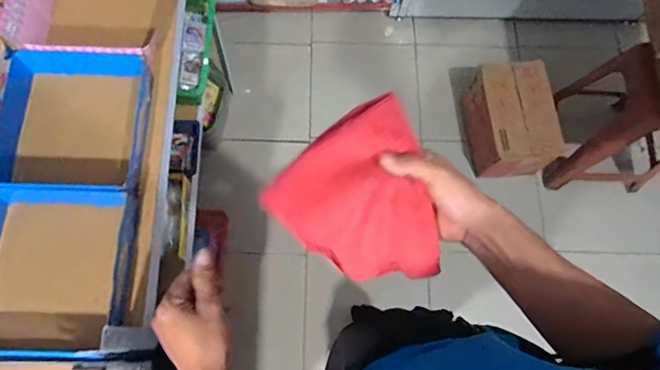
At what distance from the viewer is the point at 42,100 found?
0.80 meters

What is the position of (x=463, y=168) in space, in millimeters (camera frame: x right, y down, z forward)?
(456, -57, 1595)

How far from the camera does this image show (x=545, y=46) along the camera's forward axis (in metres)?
1.74

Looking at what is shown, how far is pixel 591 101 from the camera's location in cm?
153.6

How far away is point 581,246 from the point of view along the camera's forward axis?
159.1cm

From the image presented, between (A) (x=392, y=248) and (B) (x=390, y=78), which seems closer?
(A) (x=392, y=248)

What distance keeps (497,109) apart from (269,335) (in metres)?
0.97

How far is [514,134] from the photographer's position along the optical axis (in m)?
1.38

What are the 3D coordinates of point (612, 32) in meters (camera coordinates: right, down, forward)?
(1.048, -0.567, 1.747)

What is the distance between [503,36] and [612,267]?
0.91 m

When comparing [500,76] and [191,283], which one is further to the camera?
[500,76]

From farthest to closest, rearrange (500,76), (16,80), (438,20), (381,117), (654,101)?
(438,20) → (500,76) → (654,101) → (16,80) → (381,117)

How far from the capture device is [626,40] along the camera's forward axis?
69.42 inches

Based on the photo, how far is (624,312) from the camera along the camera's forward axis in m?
0.45

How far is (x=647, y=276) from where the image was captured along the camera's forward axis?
1.54 m

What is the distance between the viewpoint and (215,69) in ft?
4.97

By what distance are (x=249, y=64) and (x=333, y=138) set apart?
3.855 ft

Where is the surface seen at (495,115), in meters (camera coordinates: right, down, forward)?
(0.499, -0.208, 1.408)

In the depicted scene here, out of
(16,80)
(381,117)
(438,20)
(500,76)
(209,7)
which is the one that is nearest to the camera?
(381,117)

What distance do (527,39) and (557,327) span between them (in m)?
1.53

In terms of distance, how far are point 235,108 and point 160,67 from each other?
69.4 centimetres

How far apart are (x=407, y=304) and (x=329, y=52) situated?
0.92 m

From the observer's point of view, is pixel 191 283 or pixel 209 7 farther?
pixel 209 7
